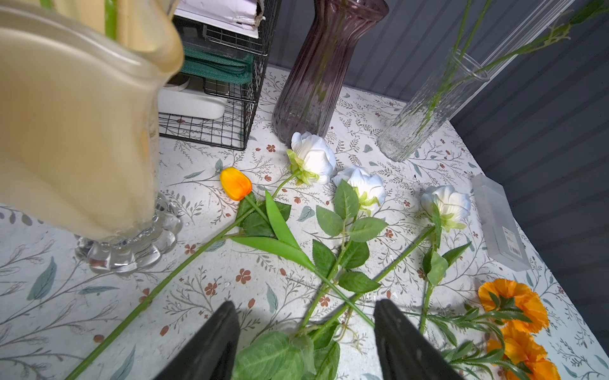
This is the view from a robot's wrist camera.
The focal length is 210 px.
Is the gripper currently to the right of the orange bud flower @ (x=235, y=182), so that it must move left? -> yes
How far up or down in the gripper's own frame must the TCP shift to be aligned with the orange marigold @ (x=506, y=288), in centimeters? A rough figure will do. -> 19 centimeters down
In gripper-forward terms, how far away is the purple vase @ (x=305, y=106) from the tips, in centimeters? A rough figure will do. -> about 29 centimeters
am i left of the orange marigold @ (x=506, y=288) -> yes
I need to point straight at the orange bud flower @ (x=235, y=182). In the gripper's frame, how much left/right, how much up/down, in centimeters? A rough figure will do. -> 9 centimeters to the left, then 3 centimeters down
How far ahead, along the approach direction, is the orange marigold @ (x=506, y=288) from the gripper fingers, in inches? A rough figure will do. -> about 7 inches
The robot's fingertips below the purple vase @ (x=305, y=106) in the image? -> yes
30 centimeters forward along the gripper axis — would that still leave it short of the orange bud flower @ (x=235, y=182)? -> no
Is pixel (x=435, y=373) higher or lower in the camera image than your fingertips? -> lower
